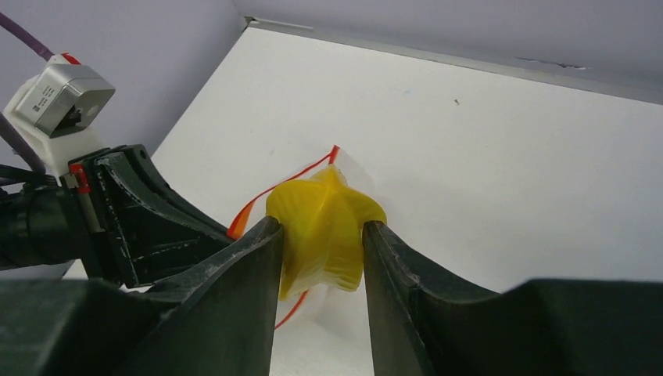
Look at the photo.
[request] I need the actual distance from the point at x=571, y=262 to the point at x=350, y=331, not the on-screen one.
1. 28.5 cm 2. 12.9 cm 3. 19.1 cm 4. 8.6 cm
[reply] 1
[request] Answer this for the image: the point at x=417, y=293 closer to the camera than the point at x=613, y=151?
1. Yes 2. No
[reply] 1
[request] How far is the point at x=194, y=189 from me, looking through this camera?
1. 63.6 cm 2. 134.9 cm 3. 14.1 cm 4. 30.0 cm
[reply] 1
[request] Is the point at x=350, y=331 more than 19 cm from where the picture was taken?
1. No 2. Yes
[reply] 2
